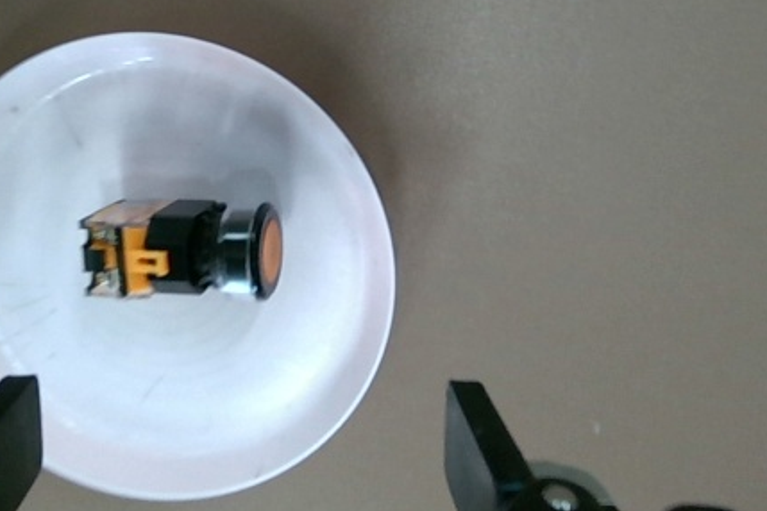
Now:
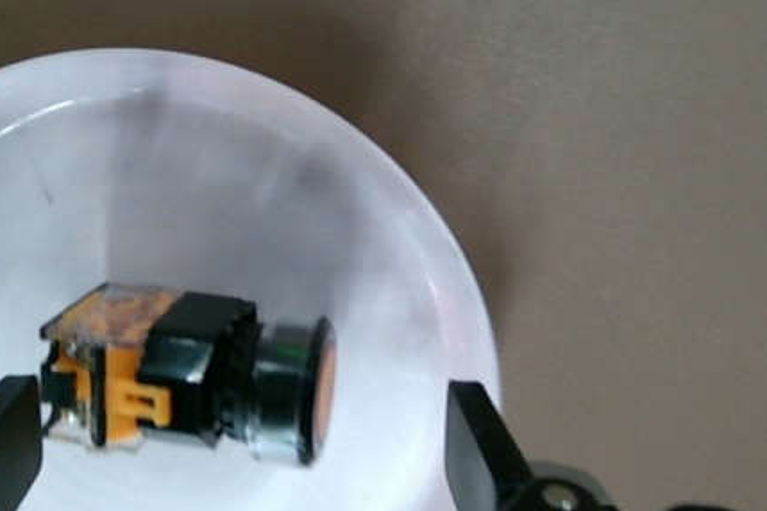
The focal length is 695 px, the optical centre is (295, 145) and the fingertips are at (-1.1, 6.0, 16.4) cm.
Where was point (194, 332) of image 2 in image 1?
[180, 217]
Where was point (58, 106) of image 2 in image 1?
[81, 78]
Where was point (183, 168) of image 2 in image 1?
[169, 114]
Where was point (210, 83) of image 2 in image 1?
[183, 53]
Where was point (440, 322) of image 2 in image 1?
[353, 207]
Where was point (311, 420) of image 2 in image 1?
[258, 266]
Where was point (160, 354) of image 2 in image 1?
[158, 231]
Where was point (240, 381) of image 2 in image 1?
[211, 244]
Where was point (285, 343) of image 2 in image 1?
[239, 219]
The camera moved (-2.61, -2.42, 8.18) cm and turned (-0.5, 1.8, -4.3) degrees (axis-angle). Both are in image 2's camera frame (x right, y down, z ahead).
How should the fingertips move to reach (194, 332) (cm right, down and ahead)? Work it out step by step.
Match in image 1: (180, 217)
Lens distortion: small
Corrected for the turn = (180, 217) rotated by (0.5, -1.8, 4.3) degrees = (153, 202)
Shift in y = 202 - 332 = -130 px
Pixels from centre = 202 - 145 = 57 px
Depth = (focal length * move down - pixels from centre * move ahead) / shift = (695 * (-2.42) - 57 * 8.18) / (-130) = (-1681.9 - 466.26) / (-130) = -2148.16 / (-130) = 16.5 cm
Right of the camera = (x - centre x) * depth / focal length = (194 - 295) * 16.5 / 695 = -2.4 cm
Down from the camera = (y - centre y) * depth / focal length = (332 - 145) * 16.5 / 695 = 4.4 cm
Offset = (right, down, depth) - fingertips = (-2.4, 4.4, 16.5) - (-1.1, 6.0, 16.4) = (-1.3, -1.6, 0.1) cm
Would closing now pinch that exact spot? maybe
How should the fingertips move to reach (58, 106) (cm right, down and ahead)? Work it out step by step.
Match in image 1: (81, 78)
Lens distortion: small
Corrected for the turn = (81, 78) rotated by (0.5, -1.8, 4.3) degrees = (63, 54)
Shift in y = 54 - 106 = -52 px
Pixels from centre = 54 - 145 = -91 px
Depth = (focal length * move down - pixels from centre * move ahead) / shift = (695 * (-2.42) - (-91) * 8.18) / (-52) = (-1681.9 - (-744.38)) / (-52) = -937.52 / (-52) = 18.0 cm
Right of the camera = (x - centre x) * depth / focal length = (58 - 295) * 18.0 / 695 = -6.1 cm
Down from the camera = (y - centre y) * depth / focal length = (106 - 145) * 18.0 / 695 = -1.0 cm
Offset = (right, down, depth) - fingertips = (-6.1, -1.0, 18.0) - (-1.1, 6.0, 16.4) = (-5.0, -7.0, 1.6) cm
Would closing now pinch that exact spot? no
